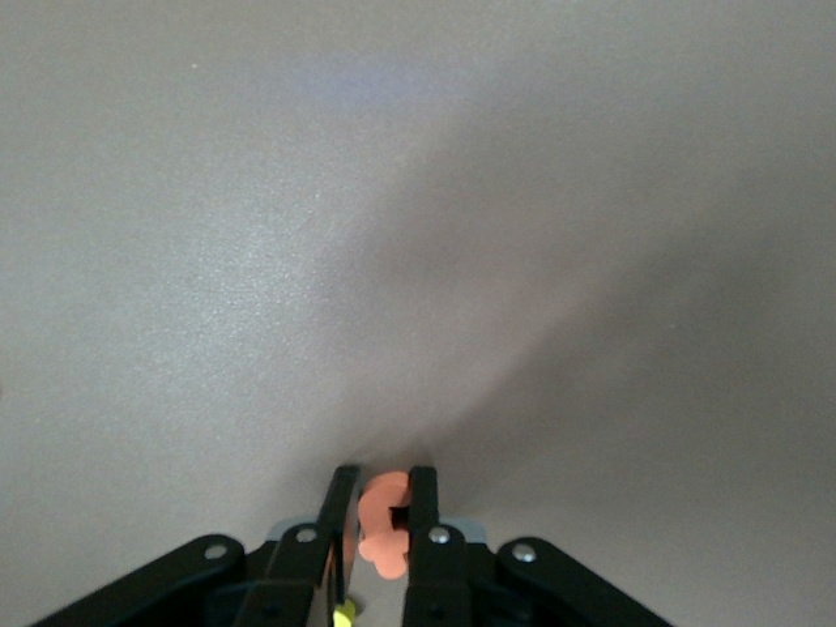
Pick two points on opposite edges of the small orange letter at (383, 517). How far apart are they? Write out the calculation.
True size: about 3.0 cm
Endpoints: (382, 576), (384, 473)
Size in pixels = sqrt((384 - 382)^2 + (576 - 473)^2) = 103 px
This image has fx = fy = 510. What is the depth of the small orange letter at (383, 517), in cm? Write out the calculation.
Depth = focal length * true size / size in pixels = 510 * 3.0 / 103 = 14.9 cm
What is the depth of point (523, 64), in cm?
14.1
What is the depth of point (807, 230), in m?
0.14
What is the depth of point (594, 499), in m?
0.16
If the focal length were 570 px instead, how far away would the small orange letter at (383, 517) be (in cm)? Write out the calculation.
Depth = focal length * true size / size in pixels = 570 * 3.0 / 103 = 16.6 cm
